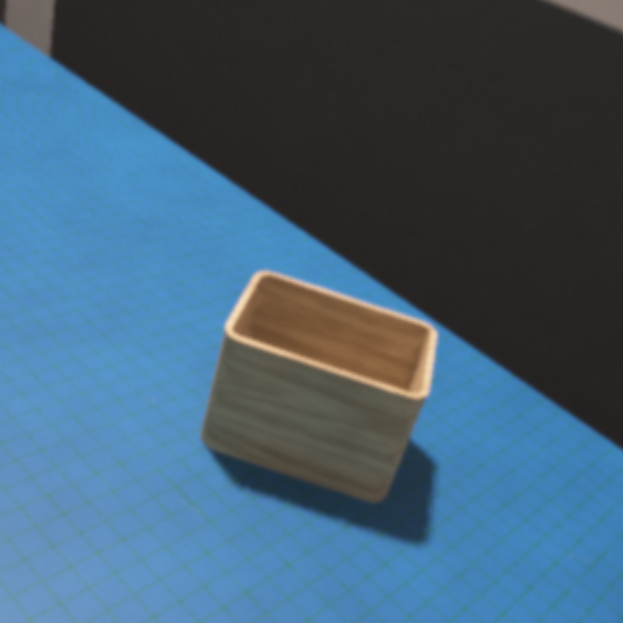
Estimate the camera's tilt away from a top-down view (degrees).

59

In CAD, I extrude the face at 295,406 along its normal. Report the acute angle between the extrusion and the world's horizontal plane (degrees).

0

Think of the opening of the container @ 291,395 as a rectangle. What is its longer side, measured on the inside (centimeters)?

8

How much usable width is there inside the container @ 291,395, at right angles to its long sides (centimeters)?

6

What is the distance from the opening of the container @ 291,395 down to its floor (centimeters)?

6

